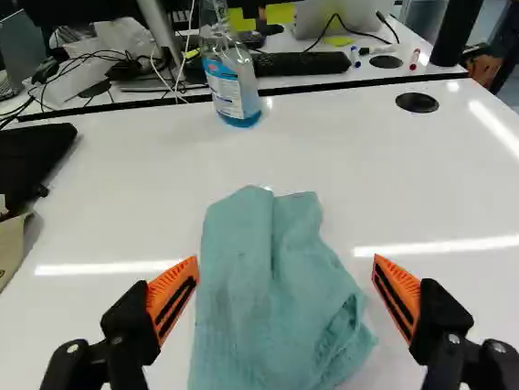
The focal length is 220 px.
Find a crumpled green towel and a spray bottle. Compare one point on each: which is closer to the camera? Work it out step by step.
Crumpled green towel: at (269, 306), depth ≈ 21.5 cm
Spray bottle: at (227, 78), depth ≈ 39.2 cm
Compare the depths: 21.5 < 39.2
Closer: crumpled green towel
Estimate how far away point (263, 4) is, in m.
0.542
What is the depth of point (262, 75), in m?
0.598
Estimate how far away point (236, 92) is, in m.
0.408
